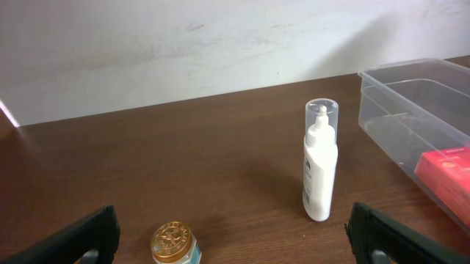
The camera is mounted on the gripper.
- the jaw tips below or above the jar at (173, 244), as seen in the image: above
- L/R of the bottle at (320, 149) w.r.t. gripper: right
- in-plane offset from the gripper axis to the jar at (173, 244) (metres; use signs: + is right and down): -0.056, 0.117
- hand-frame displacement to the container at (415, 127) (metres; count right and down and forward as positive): 0.217, 0.047, 0.188
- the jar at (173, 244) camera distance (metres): 0.219
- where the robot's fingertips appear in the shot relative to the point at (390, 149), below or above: below
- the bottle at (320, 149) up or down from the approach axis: down
